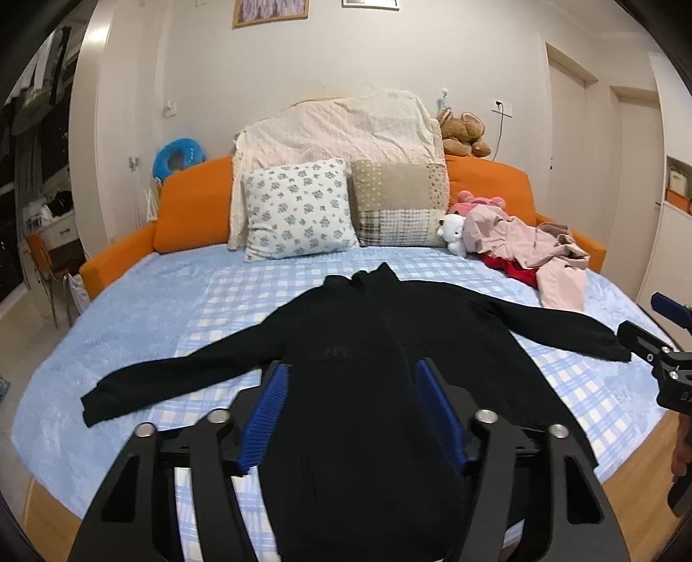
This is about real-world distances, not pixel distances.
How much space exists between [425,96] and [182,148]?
4.444 ft

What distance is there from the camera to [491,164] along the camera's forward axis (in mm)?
1075

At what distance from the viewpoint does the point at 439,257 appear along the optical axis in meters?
0.935

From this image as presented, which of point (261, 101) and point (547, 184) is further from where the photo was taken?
point (547, 184)

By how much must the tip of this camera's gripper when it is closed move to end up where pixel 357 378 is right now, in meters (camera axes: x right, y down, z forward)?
(0.017, 0.098, 0.284)

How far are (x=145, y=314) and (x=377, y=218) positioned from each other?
855 mm

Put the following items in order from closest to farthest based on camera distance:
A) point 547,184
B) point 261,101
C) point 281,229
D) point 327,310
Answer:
point 327,310, point 281,229, point 261,101, point 547,184

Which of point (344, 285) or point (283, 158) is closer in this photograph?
point (344, 285)

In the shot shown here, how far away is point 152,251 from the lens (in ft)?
3.233

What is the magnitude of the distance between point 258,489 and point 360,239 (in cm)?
90.6

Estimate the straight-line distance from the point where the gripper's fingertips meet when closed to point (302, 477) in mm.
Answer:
259

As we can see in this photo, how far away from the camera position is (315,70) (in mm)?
1002

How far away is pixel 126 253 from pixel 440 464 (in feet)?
4.018

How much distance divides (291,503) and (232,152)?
135.4 centimetres

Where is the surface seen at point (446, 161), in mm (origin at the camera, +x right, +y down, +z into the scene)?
(466, -633, 1067)

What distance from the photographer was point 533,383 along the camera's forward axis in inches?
14.37

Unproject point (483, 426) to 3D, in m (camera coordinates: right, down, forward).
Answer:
(0.042, 0.040, 0.067)

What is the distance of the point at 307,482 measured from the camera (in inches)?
10.87

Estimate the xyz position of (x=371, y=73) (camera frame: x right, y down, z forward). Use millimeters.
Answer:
(127, -1171, 1023)

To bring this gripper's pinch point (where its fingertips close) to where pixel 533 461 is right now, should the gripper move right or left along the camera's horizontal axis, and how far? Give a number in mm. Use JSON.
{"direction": "right", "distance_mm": 59}

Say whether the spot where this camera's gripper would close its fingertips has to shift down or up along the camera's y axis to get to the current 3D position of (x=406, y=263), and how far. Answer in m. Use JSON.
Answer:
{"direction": "up", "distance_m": 0.144}

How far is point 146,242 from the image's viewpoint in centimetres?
94.5

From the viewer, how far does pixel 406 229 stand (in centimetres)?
97.1

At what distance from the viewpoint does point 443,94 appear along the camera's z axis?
1076mm

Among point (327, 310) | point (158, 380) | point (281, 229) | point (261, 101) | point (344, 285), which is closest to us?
point (158, 380)

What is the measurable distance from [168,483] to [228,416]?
0.105ft
